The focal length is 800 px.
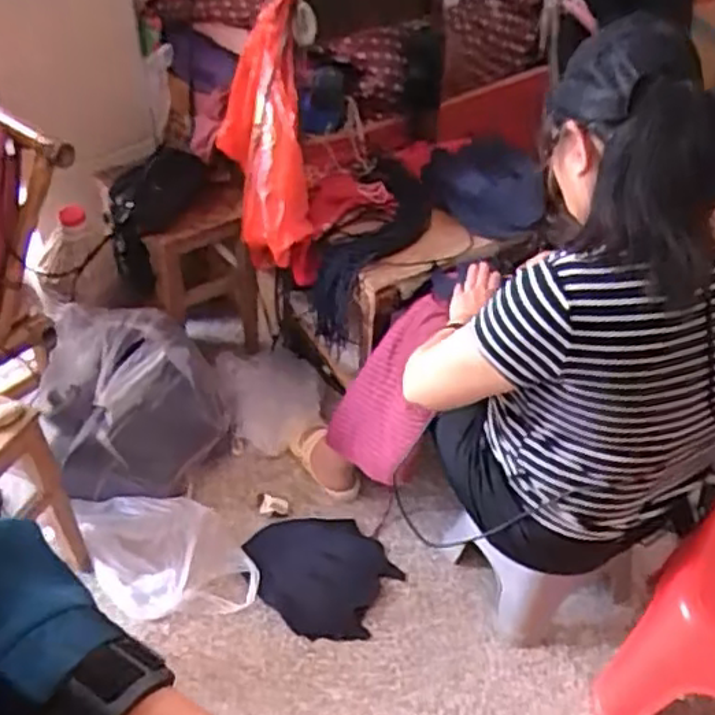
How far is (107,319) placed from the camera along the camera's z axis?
62.22 inches

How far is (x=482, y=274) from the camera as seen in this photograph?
4.569 feet

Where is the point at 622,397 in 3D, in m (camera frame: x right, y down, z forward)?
(0.334, 0.051, 1.024)

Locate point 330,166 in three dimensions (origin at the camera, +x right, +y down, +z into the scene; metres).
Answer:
(-0.054, -0.378, 1.598)

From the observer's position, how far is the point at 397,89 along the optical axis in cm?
152.5

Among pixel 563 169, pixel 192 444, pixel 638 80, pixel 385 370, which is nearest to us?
pixel 638 80

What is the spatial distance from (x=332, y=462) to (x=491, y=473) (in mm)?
436

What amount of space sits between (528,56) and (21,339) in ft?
3.91

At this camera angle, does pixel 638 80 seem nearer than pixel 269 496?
Yes

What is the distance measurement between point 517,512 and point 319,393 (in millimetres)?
628

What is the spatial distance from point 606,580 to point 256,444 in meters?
0.71

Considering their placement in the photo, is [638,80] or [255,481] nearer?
[638,80]

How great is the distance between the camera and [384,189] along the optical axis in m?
1.58

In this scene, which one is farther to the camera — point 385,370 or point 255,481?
point 255,481

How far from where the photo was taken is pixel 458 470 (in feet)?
4.23

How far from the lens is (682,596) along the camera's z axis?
3.757 ft

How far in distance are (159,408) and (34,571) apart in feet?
4.01

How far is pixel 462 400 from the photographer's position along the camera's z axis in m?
1.07

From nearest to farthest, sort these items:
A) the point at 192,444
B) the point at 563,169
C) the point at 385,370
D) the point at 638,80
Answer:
the point at 638,80 → the point at 563,169 → the point at 385,370 → the point at 192,444

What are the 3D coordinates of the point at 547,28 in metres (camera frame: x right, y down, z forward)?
(0.389, -0.678, 1.694)

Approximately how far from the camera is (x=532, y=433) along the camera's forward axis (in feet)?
3.61

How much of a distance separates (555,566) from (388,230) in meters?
0.64

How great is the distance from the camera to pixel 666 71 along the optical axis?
2.923ft
